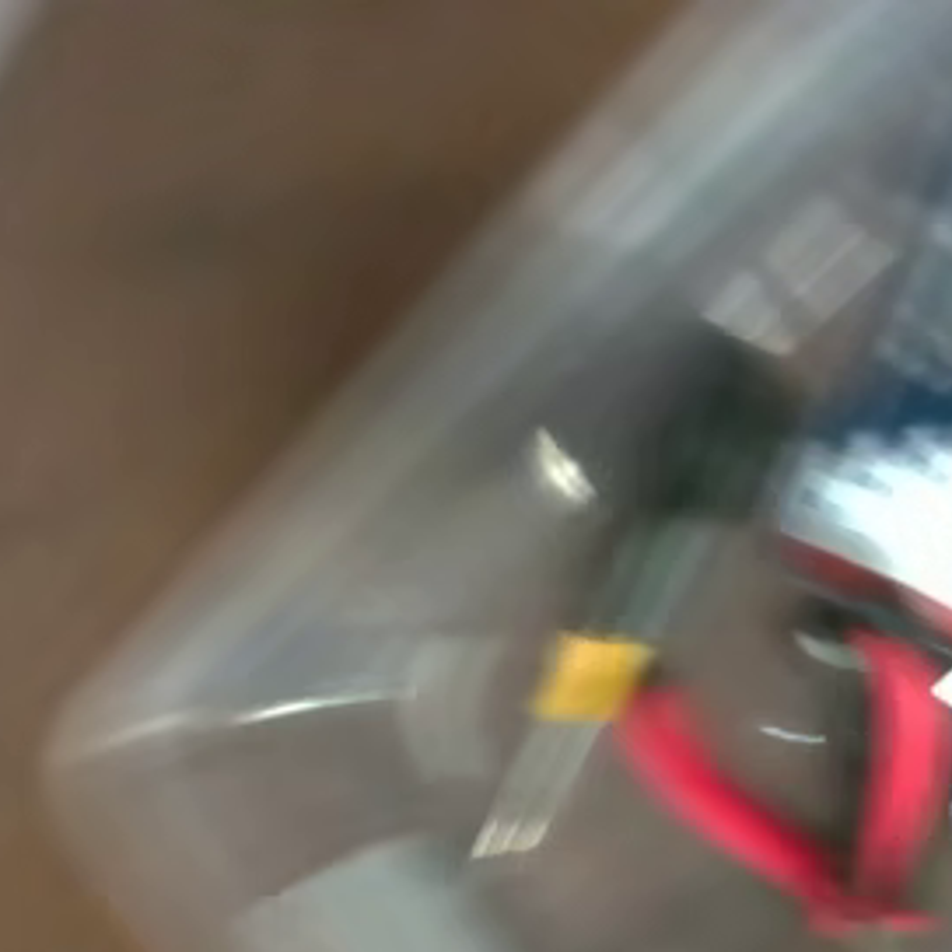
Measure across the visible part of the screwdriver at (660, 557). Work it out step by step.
Real span ≈ 14.3 cm
Opposite edges: (515, 852), (758, 359)
Span in pixels = √((758 − 515)² + (852 − 359)²) = 550 px
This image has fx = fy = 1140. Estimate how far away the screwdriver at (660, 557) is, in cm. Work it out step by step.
Distance = focal length × real span / span in pixels = 1140 × 14.3 / 550 = 29.6 cm
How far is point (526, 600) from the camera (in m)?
0.303
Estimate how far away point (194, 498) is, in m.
0.336
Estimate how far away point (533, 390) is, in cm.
30.1
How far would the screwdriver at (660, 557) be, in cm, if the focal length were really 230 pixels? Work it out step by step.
Distance = focal length × real span / span in pixels = 230 × 14.3 / 550 = 6.0 cm
